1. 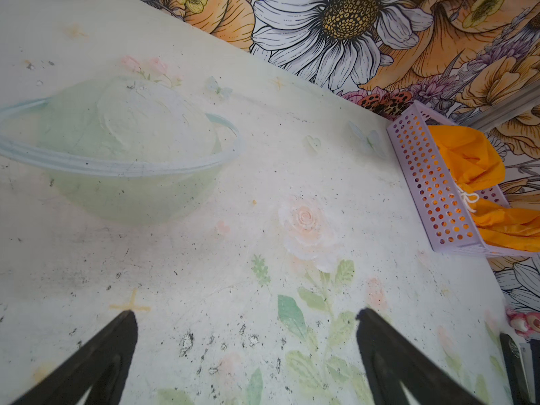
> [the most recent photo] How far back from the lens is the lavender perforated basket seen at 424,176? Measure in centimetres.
53.1cm
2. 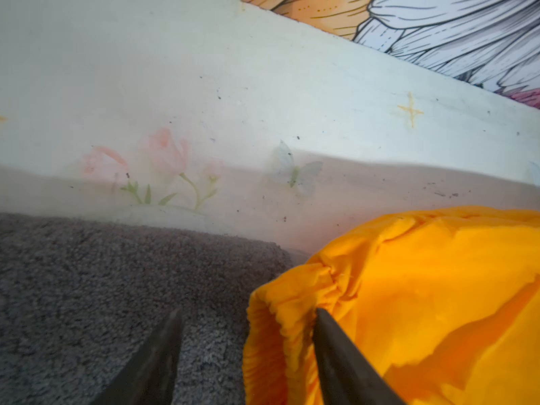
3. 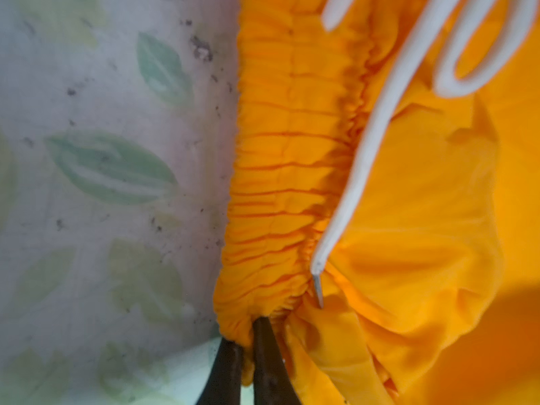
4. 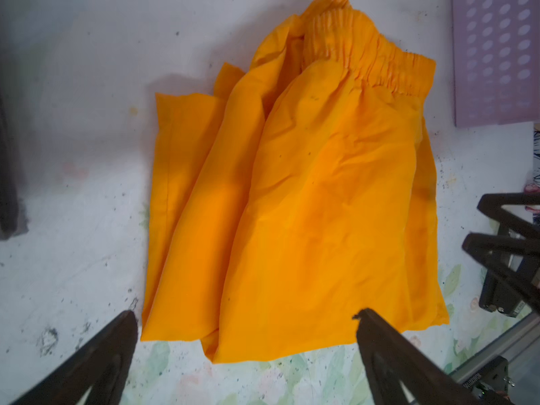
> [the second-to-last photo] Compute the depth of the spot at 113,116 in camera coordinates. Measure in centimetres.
6.4cm
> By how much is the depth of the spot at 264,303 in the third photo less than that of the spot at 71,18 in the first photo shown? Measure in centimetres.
17.2cm
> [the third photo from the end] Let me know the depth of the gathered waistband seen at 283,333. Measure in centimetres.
8.6cm
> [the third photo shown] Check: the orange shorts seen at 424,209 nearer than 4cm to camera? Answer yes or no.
No
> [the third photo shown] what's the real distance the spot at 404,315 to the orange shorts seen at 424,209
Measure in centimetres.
4.5cm
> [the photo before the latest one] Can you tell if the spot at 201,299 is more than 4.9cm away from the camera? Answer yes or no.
Yes
